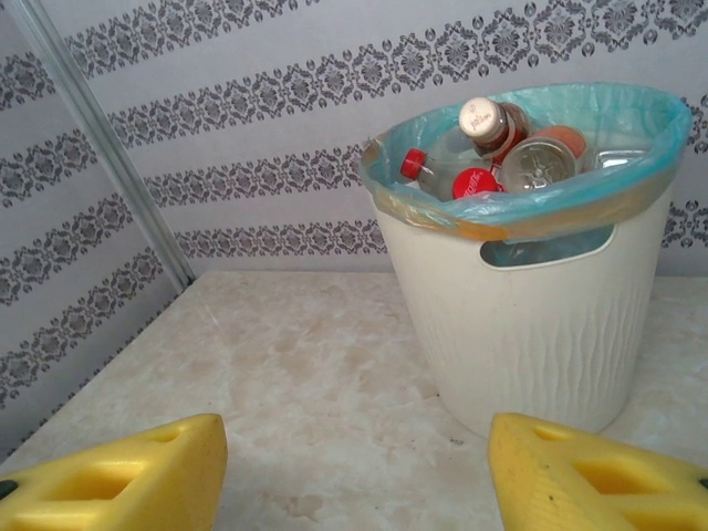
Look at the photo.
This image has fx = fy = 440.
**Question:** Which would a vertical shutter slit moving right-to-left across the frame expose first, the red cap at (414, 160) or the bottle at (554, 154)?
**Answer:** The bottle

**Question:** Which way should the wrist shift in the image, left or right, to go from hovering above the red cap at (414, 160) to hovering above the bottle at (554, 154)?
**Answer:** Right

